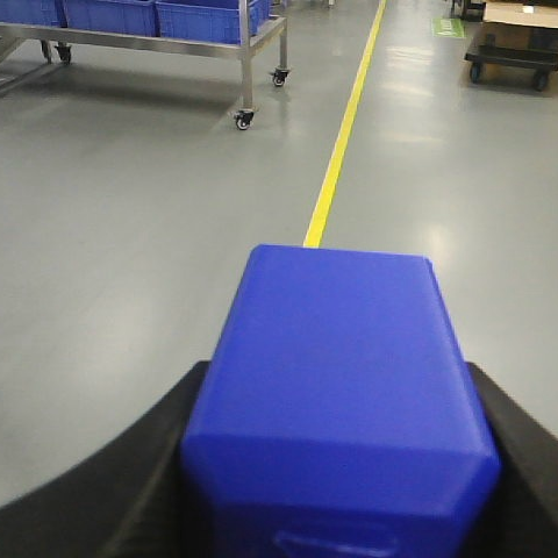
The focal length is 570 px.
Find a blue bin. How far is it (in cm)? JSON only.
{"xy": [338, 327], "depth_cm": 12.5}
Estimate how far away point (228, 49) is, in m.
2.69
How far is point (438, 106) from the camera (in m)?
3.31
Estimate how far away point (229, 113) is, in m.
3.05
